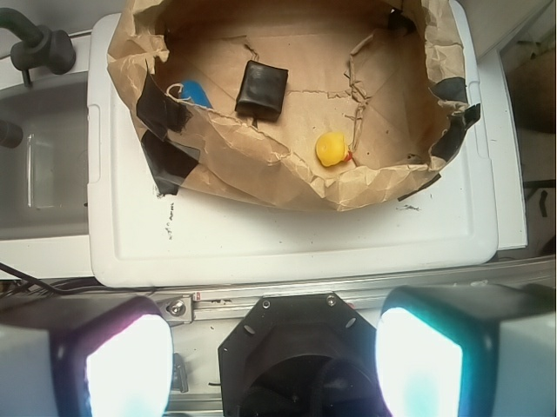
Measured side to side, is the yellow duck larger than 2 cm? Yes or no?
Yes
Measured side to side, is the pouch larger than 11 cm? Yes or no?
No
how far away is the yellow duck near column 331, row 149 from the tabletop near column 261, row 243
11.9 cm
